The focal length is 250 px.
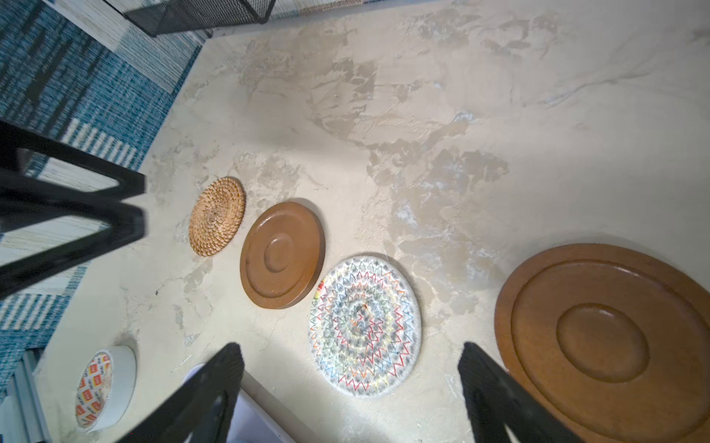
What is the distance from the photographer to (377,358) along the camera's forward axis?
0.202 m

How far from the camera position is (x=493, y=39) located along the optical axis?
247 mm

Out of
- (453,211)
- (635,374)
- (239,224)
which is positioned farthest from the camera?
(239,224)

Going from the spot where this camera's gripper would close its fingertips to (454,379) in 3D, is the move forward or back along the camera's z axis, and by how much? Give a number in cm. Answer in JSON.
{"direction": "forward", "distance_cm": 8.5}

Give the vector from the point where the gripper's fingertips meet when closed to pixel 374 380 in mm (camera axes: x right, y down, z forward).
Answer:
(18, 68, 103)

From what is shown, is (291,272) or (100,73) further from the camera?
(100,73)

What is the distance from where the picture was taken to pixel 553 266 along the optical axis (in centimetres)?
16.7

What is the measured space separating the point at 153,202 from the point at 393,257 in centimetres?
45.8

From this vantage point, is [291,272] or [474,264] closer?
[474,264]

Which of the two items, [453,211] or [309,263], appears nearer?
[453,211]

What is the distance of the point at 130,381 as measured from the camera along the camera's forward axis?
327 millimetres

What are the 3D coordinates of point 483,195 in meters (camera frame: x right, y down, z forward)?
(0.111, -0.018, 0.208)

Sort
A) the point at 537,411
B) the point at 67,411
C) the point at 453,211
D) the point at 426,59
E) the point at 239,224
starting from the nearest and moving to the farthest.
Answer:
1. the point at 537,411
2. the point at 453,211
3. the point at 426,59
4. the point at 239,224
5. the point at 67,411

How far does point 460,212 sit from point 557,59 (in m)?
0.149

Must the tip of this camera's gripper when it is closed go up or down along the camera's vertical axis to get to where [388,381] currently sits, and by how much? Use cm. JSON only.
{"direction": "down", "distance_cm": 6.6}

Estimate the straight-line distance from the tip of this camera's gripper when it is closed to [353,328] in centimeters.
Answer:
12.9

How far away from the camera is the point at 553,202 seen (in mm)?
186

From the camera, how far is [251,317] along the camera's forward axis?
278 mm

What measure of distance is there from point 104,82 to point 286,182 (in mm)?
498

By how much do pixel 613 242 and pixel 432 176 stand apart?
0.130 meters

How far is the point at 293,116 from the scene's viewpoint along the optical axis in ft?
1.137

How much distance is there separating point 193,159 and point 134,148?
0.256 metres

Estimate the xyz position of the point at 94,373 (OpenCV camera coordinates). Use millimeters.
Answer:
(-366, 205, 355)

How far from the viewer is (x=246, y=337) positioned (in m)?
0.273

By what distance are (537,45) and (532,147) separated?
0.098m

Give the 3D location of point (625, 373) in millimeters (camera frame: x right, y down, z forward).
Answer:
(155, 81, 141)

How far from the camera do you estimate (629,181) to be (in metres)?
0.171
